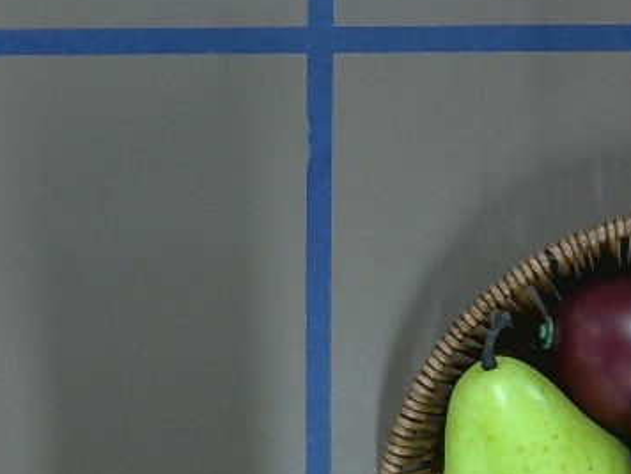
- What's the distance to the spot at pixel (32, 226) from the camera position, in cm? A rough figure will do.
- The depth is 34 cm.
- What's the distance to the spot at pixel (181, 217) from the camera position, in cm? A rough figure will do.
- The depth is 33 cm.
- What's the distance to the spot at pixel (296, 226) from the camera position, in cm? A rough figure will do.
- The depth is 33 cm.
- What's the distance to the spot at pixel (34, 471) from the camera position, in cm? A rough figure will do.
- The depth is 34 cm.
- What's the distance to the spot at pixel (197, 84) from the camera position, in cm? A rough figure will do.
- The depth is 32 cm.
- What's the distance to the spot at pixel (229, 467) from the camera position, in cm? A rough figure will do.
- The depth is 34 cm.
